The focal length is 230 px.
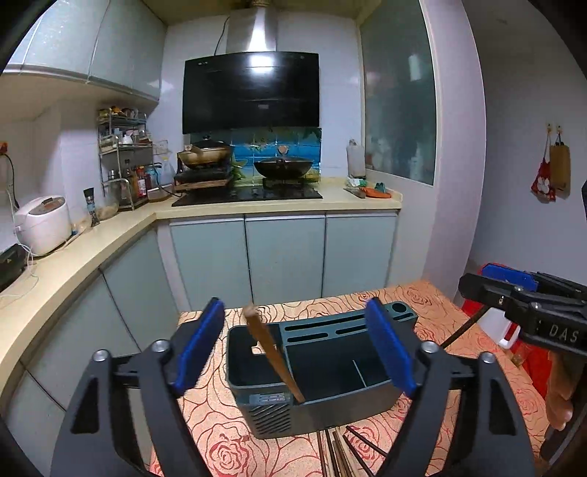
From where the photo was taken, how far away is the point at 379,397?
0.687 ft

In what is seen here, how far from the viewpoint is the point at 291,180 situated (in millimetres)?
1239

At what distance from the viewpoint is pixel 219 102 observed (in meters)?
1.106

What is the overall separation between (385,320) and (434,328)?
427mm

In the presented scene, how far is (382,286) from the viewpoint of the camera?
1214 millimetres

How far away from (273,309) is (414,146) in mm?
914

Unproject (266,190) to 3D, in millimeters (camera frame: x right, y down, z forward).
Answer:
(-143, -282, 1184)

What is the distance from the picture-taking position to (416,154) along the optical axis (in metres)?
0.854

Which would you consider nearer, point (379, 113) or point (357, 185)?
point (379, 113)

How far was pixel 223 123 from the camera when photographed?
116.8 centimetres

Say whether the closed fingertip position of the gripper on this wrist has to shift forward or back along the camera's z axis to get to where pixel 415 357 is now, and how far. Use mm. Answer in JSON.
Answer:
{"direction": "back", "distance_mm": 62}

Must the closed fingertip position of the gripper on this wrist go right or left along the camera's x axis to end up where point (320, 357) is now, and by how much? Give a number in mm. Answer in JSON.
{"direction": "right", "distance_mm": 29}

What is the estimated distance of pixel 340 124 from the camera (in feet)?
4.428

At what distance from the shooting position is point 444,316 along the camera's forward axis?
42.3 centimetres

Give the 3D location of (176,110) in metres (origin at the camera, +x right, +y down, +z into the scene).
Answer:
(-0.780, -0.888, 1.176)

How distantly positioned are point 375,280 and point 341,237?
354mm

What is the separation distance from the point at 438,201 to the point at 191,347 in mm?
927

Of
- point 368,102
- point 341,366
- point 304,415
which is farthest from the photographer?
point 368,102

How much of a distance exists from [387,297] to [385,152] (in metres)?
0.944

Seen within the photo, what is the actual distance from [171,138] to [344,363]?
158.7 cm

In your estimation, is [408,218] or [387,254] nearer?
[408,218]

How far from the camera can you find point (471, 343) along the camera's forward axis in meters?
0.329

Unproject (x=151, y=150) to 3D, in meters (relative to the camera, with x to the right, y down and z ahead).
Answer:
(-0.961, -0.637, 1.227)

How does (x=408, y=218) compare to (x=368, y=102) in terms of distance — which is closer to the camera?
(x=408, y=218)

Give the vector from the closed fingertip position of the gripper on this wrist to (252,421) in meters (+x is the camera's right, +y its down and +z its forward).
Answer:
(-0.043, 0.156, 0.056)

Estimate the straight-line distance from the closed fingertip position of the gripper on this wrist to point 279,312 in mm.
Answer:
363

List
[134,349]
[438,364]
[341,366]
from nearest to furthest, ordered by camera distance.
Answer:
[438,364]
[341,366]
[134,349]
